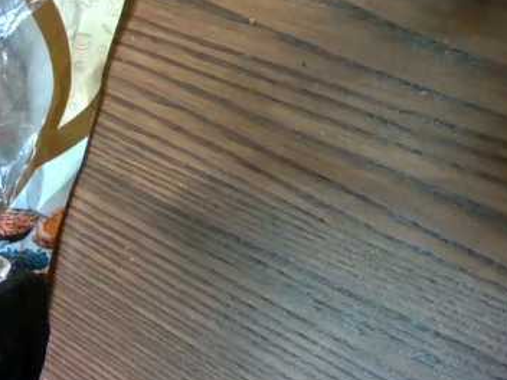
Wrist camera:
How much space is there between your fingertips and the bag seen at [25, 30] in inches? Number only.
4.0
